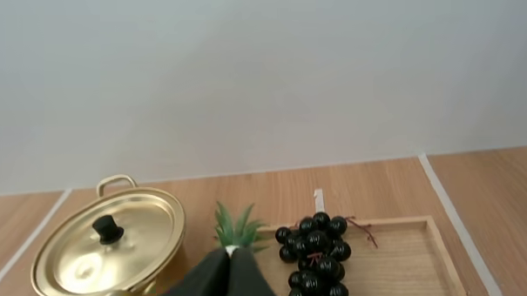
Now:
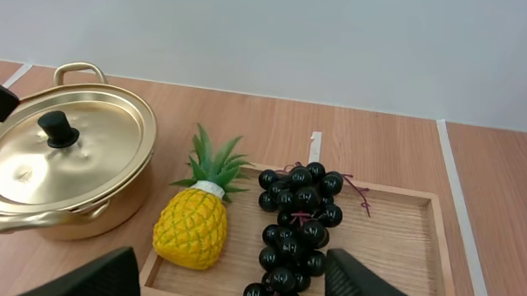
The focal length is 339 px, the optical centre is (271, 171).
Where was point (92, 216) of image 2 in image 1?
[145, 293]
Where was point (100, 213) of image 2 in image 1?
[150, 290]
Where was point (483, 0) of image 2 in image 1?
[417, 57]
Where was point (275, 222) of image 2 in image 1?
[297, 269]
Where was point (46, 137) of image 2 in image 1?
[98, 237]
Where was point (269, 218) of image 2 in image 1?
[291, 268]
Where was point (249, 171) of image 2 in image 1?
[266, 233]
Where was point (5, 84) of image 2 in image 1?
[52, 210]
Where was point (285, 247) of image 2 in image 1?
[307, 284]
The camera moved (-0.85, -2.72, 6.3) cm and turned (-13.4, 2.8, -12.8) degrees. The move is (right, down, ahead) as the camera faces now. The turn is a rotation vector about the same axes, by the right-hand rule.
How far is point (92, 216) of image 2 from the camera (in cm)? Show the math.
Match in image 1: (145, 293)
Lens distortion: small
With the camera's turn undone = (145, 293) rotated by (13.4, -2.8, 12.8) degrees = (117, 180)
Parallax in y = 180 - 216 = -36 px
Pixels from centre = 180 - 171 = 9 px
Depth = (focal length * move down - pixels from centre * move ahead) / parallax = (339 * (-2.72) - 9 * 6.3) / (-36) = (-922.08 - 56.7) / (-36) = -978.78 / (-36) = 27.2 cm
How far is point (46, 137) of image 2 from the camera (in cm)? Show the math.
Match in image 1: (98, 237)
Lens distortion: small
With the camera's turn undone = (98, 237) rotated by (13.4, -2.8, 12.8) degrees = (76, 116)
Parallax in x = 76 - 46 = 30 px
Pixels from centre = 76 - 271 = -195 px
Depth = (focal length * move right - pixels from centre * move ahead) / parallax = (339 * (-0.85) - (-195) * 6.3) / 30 = (-288.15 - (-1228.5)) / 30 = 940.35 / 30 = 31.3 cm
